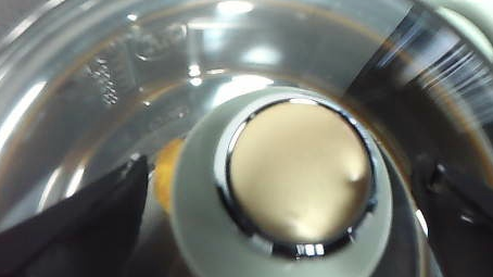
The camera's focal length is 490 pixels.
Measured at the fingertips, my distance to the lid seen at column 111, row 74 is 127 mm.
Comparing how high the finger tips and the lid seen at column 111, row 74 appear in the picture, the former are lower.
